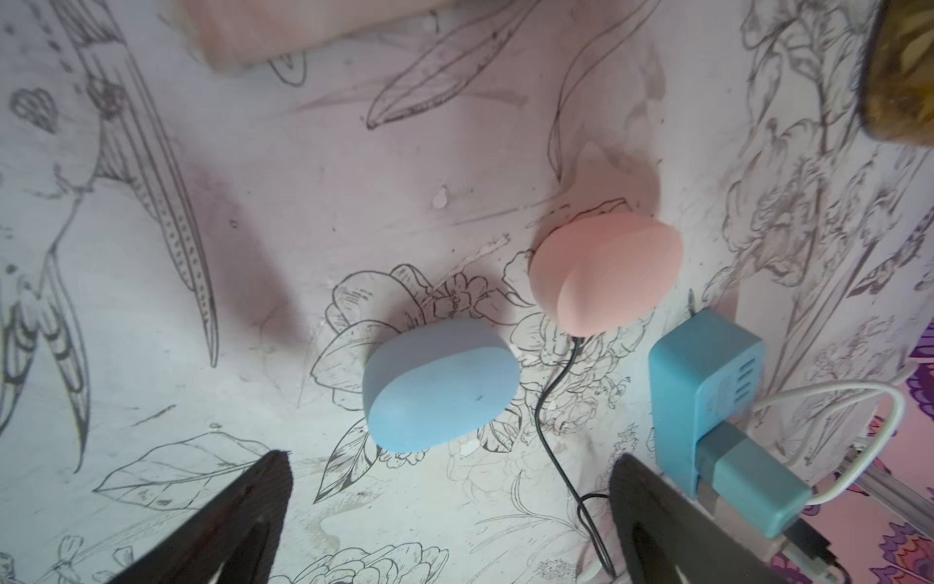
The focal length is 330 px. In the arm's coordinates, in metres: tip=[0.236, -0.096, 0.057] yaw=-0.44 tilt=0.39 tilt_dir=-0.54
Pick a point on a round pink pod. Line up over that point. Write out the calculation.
Round pink pod: pixel (604, 268)
Going straight down, the gripper lands at: (427, 411)
Gap right in the picture ≈ 0.068 m
Gap up in the picture ≈ 0.039 m
Picture right, in the arm's axes = (cos(yaw), sin(yaw)) = (cos(-0.44), sin(-0.44)) = (0.905, -0.426)
Picture up, in the arm's axes = (-sin(yaw), cos(yaw)) = (0.426, 0.905)
Move = gap right × picture right + gap up × picture up = 0.068 × (0.905, -0.426) + 0.039 × (0.426, 0.905) = (0.078, 0.006) m
Goal = tip + move = (0.236, -0.096) + (0.078, 0.006) = (0.314, -0.090) m
Length of the move = √(0.078² + 0.006²) = 0.078 m
Already lined up (within 0.02 m)? 0.078 ≥ 0.02, so no
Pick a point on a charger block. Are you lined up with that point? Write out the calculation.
Charger block: pixel (705, 359)
Going straight down, the gripper lands at: (427, 411)
Gap right in the picture ≈ 0.157 m
Gap up in the picture ≈ -0.029 m (measured parallel to the ground, though from here the point appears above the landing spot)
Picture right, in the arm's axes = (cos(yaw), sin(yaw)) = (cos(-0.44), sin(-0.44)) = (0.905, -0.426)
Picture up, in the arm's axes = (-sin(yaw), cos(yaw)) = (0.426, 0.905)
Move = gap right × picture right + gap up × picture up = 0.157 × (0.905, -0.426) + (-0.029) × (0.426, 0.905) = (0.130, -0.093) m
Goal = tip + move = (0.236, -0.096) + (0.130, -0.093) = (0.366, -0.189) m
Length of the move = √(0.130² + (-0.093)²) = 0.160 m
Lined up (within 0.02 m)? 0.160 ≥ 0.02, so no
